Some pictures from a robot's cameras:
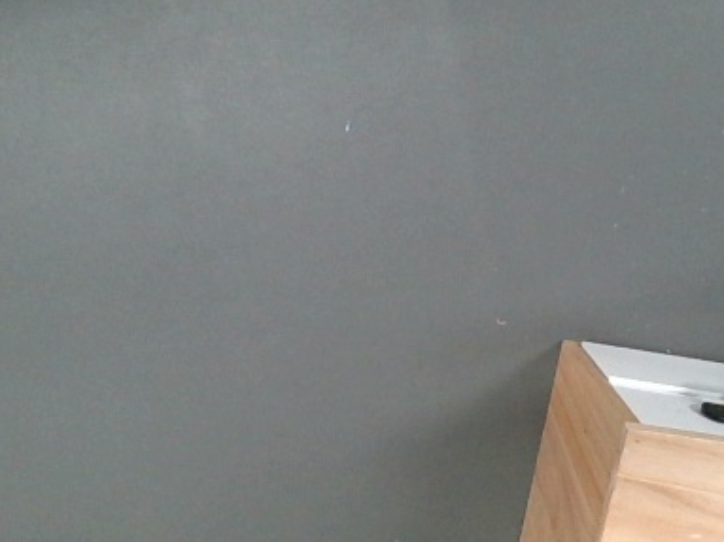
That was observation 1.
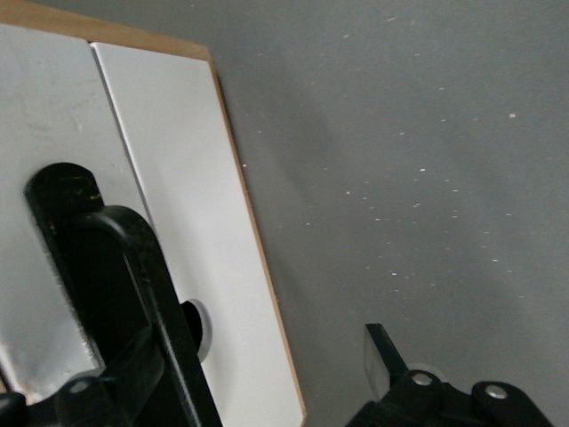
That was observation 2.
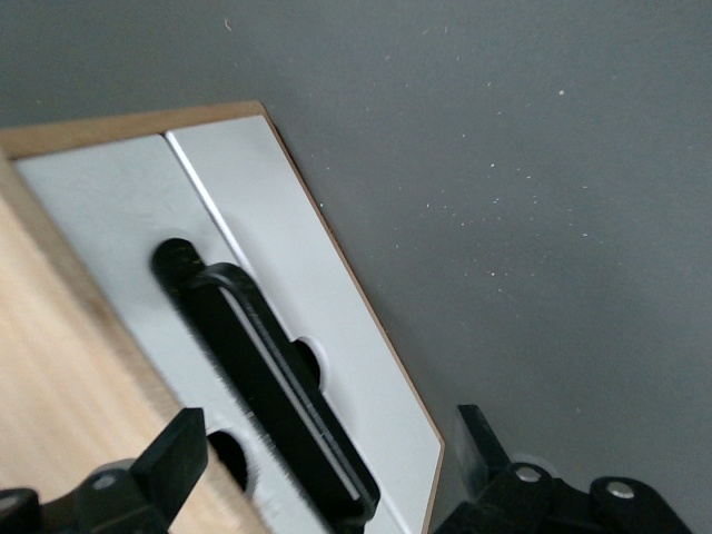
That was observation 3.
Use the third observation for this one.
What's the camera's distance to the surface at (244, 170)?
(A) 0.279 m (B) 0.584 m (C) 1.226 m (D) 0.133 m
A
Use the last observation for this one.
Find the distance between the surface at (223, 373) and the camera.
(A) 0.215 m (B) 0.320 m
A
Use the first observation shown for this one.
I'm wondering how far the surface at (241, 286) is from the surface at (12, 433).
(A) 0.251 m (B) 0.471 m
A
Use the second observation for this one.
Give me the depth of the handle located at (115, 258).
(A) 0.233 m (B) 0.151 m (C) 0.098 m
B
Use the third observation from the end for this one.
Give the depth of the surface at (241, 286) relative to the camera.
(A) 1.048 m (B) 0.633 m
B
